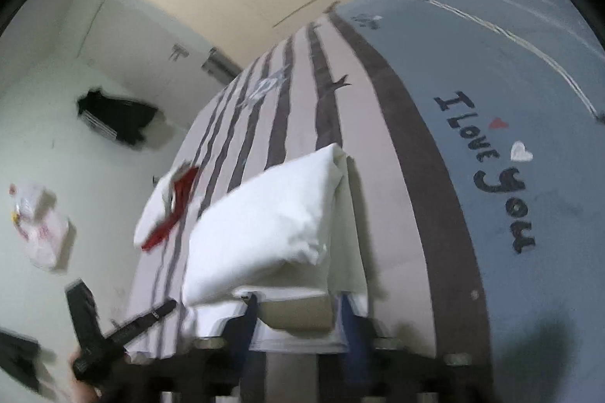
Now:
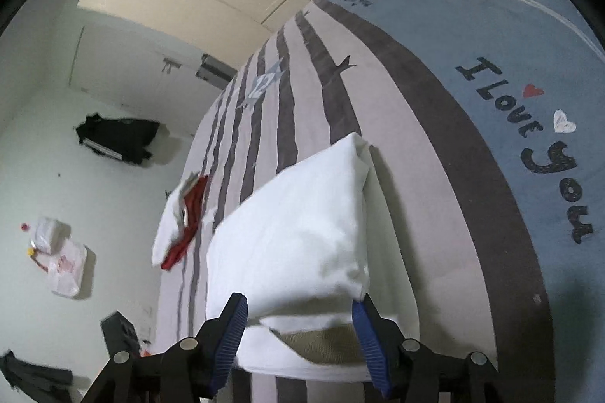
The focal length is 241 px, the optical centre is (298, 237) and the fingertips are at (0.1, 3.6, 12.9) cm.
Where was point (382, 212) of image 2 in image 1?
[348, 211]
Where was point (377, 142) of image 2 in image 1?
[354, 154]
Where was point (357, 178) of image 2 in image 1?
[330, 180]
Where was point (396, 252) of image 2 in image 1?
[355, 245]
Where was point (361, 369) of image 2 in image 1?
[317, 341]
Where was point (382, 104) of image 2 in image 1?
[364, 122]
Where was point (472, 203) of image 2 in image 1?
[425, 211]
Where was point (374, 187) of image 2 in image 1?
[345, 192]
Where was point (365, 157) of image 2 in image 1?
[341, 166]
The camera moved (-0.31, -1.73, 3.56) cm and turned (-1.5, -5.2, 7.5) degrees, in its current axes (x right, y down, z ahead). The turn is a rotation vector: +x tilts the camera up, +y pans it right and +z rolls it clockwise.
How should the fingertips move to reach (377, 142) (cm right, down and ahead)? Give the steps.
In image 1: (354, 154)
Lens distortion: too large to triangulate
Estimated depth ≈ 21.0 cm
Right of the camera ≈ 7.7 cm
Down from the camera ≈ -9.1 cm
From the fingertips = (right, down, depth) - fingertips = (7.7, -9.1, 21.0) - (0.1, 3.6, 12.9) = (7.6, -12.7, 8.1) cm
Between the fingers? no
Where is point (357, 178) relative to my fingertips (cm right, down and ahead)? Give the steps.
In image 1: (330, 180)
Lens distortion: too large to triangulate
Estimated depth ≈ 17.0 cm
Right of the camera ≈ 4.4 cm
Down from the camera ≈ -4.4 cm
From the fingertips = (right, down, depth) - fingertips = (4.4, -4.4, 17.0) - (0.1, 3.6, 12.9) = (4.3, -8.0, 4.1) cm
Between the fingers? no
